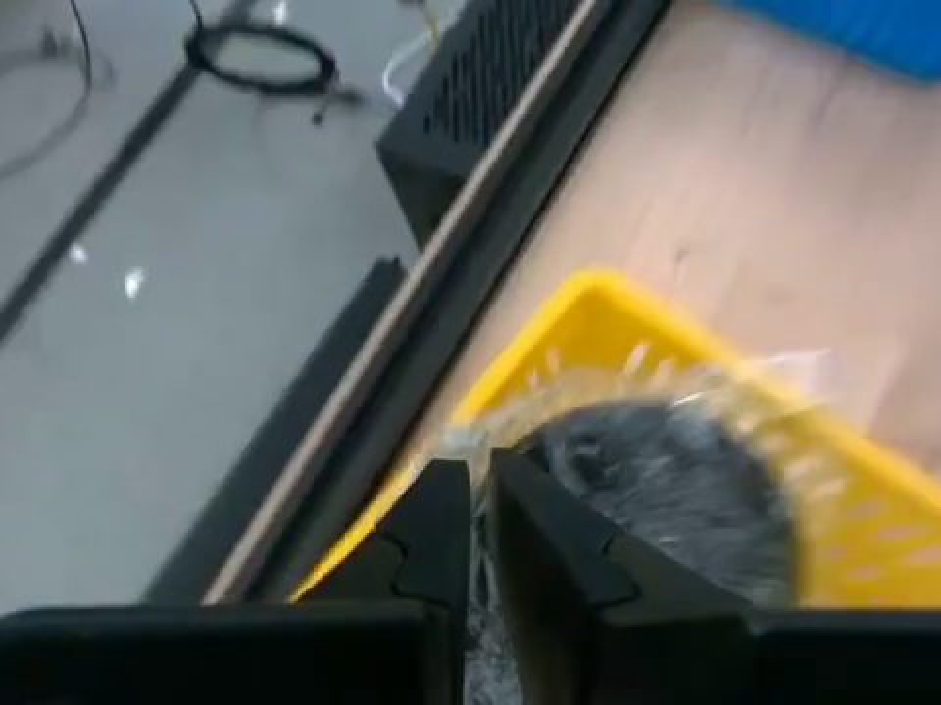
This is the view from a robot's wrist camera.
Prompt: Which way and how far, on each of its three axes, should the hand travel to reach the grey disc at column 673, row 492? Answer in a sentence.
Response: Move 41 millimetres to the right, 12 millimetres down and 12 millimetres forward.

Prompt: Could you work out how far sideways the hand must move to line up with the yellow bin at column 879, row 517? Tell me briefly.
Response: 83 millimetres to the right or so.

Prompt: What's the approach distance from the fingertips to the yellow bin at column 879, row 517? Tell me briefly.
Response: The yellow bin at column 879, row 517: 11 millimetres.

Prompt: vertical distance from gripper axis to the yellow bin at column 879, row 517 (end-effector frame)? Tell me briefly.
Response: Shift 17 millimetres down to line up.

